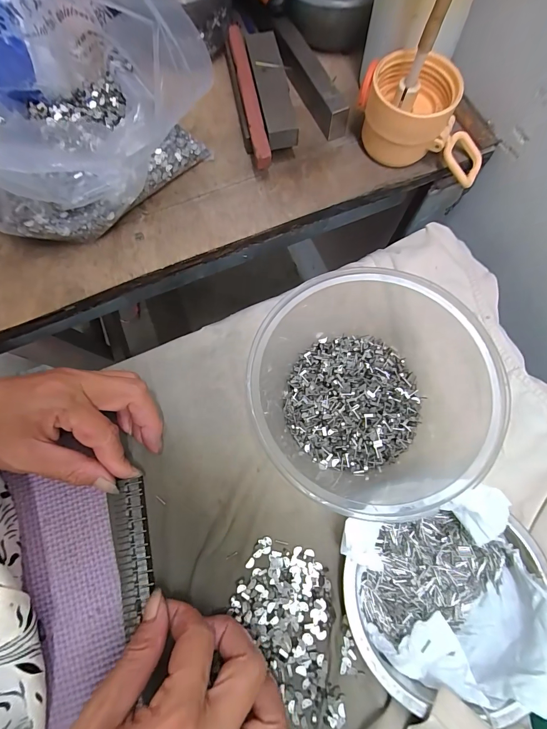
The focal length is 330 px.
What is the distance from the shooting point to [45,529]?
23.1 cm

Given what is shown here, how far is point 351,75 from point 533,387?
31.2 centimetres

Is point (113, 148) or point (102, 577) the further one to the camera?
point (113, 148)

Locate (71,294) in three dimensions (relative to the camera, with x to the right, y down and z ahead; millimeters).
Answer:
(-153, -53, 251)

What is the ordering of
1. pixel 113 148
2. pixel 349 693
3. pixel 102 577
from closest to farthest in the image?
pixel 349 693
pixel 102 577
pixel 113 148

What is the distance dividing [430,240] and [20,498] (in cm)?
38.0

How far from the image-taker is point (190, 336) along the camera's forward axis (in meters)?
0.279

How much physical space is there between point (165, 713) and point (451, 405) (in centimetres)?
22.1

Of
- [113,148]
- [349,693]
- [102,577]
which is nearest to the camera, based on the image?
[349,693]

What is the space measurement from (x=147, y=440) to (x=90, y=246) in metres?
0.161

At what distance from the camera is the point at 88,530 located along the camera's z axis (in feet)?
0.759

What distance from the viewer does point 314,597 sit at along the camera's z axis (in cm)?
21.4

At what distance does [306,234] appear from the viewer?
328 mm

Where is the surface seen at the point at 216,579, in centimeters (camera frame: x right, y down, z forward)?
(-3.8, 14.2, 21.8)

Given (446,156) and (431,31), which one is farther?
(446,156)

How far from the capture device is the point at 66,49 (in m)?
0.247

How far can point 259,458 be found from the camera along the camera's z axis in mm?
238

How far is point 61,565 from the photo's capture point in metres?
0.226

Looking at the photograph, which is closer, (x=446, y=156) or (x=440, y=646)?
(x=440, y=646)

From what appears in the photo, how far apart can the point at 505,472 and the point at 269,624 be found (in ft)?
0.638

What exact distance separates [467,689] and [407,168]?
357 millimetres

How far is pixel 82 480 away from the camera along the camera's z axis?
215 mm

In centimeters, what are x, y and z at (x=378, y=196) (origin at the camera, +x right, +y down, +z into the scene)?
(8.8, -14.1, 27.8)
